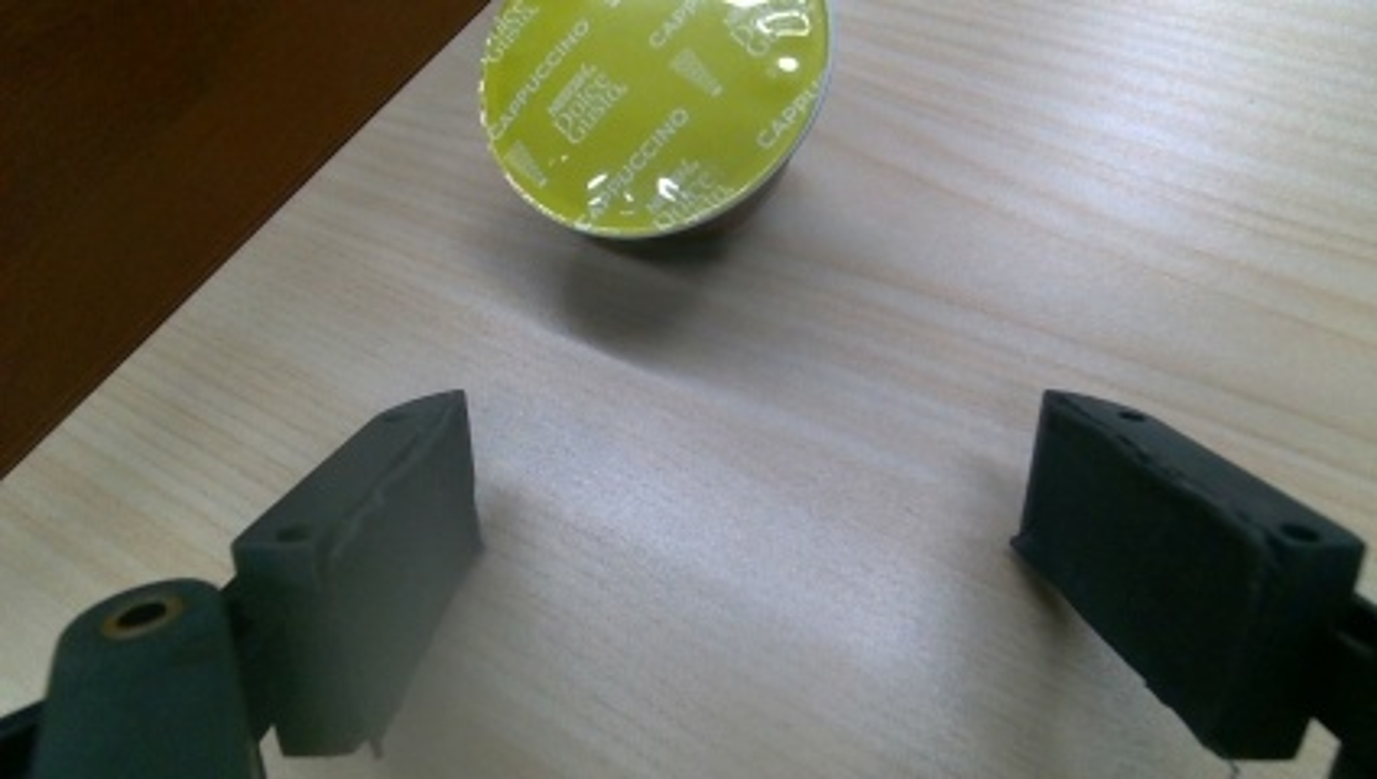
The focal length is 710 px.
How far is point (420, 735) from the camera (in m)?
0.09
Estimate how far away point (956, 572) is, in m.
0.10
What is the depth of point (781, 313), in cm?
12.0
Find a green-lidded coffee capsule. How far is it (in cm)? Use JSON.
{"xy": [651, 95], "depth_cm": 9.7}
